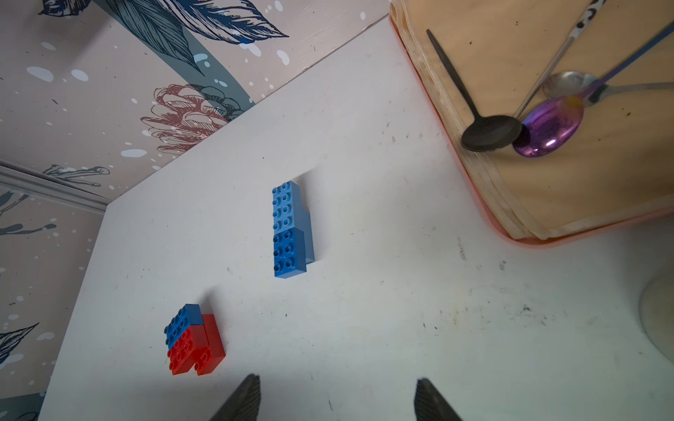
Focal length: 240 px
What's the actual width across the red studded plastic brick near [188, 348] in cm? 3.5 cm
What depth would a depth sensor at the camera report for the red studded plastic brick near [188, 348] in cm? 29.5 cm
